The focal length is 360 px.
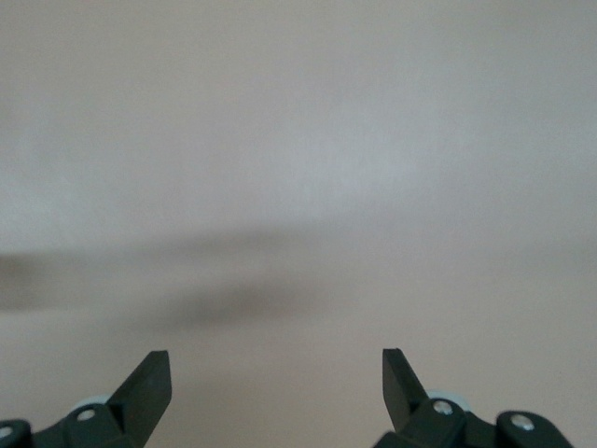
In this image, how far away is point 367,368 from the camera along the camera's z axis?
19.41 inches

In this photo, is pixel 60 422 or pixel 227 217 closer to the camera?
pixel 60 422

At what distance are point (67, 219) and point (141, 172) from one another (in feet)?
0.390

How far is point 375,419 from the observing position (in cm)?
49.8

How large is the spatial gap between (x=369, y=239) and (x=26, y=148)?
46.9cm

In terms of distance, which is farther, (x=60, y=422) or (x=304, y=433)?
(x=304, y=433)

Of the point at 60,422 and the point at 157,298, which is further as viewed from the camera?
the point at 157,298

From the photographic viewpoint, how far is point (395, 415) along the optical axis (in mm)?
132

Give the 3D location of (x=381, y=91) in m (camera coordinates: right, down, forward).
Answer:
(0.105, -0.173, 0.466)

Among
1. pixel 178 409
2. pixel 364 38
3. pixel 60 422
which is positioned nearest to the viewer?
pixel 60 422

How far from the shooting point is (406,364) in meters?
0.133

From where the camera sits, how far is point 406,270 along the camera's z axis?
0.483 meters

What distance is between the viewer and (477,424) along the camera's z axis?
4.09 inches

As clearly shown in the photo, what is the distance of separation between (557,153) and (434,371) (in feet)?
1.097

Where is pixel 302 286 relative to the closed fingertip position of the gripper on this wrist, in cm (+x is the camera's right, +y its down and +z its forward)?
(1.4, 2.1, 32.1)

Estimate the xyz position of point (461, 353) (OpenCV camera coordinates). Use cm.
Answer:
(22.0, 17.5, 49.2)

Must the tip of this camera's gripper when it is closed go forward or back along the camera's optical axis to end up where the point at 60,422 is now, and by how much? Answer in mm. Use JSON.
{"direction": "back", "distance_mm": 61}

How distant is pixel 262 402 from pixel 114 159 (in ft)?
1.262

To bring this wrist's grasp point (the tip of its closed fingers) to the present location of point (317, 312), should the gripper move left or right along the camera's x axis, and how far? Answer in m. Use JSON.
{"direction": "right", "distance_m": 0.034}

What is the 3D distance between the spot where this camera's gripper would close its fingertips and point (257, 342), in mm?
344

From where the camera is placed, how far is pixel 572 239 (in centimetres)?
48.1

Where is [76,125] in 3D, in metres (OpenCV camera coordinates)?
(-0.295, -0.131, 0.469)

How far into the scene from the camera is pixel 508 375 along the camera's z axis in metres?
0.495

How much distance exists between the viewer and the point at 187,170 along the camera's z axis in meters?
0.474

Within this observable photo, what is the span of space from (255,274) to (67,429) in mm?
385

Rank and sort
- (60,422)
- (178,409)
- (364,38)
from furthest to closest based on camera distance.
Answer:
(178,409) → (364,38) → (60,422)

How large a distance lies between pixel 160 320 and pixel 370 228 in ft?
1.014
